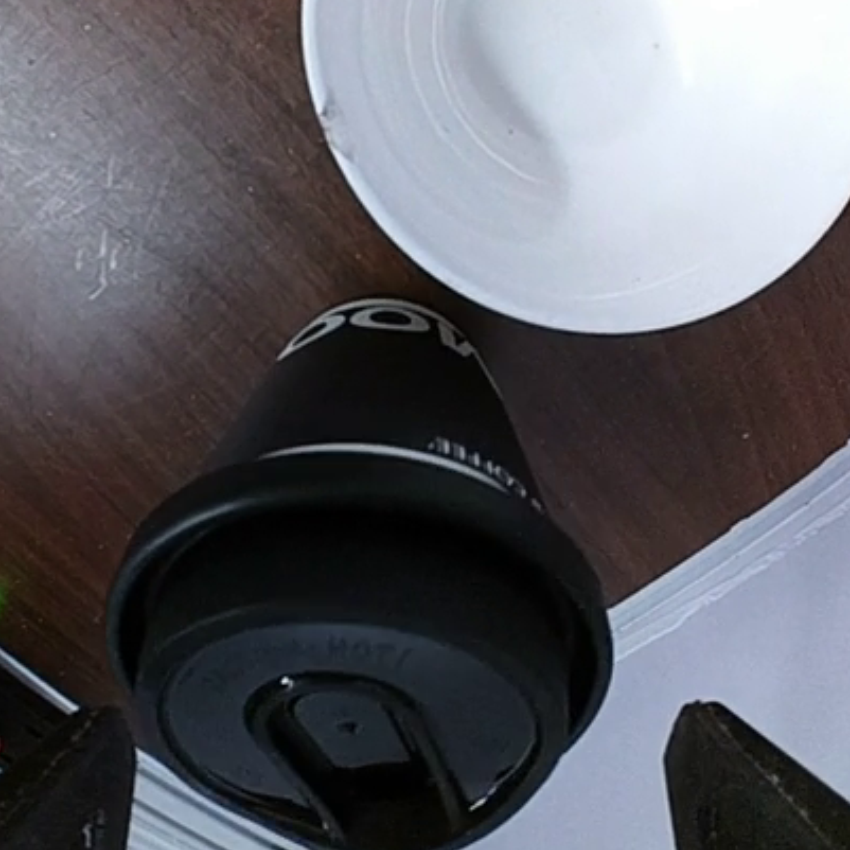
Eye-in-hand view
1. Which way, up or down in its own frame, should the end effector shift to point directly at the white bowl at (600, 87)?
You'd move up.
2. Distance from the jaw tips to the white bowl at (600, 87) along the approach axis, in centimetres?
11.3 cm from the fingertips.
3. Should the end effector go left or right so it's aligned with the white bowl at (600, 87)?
Easy: right.
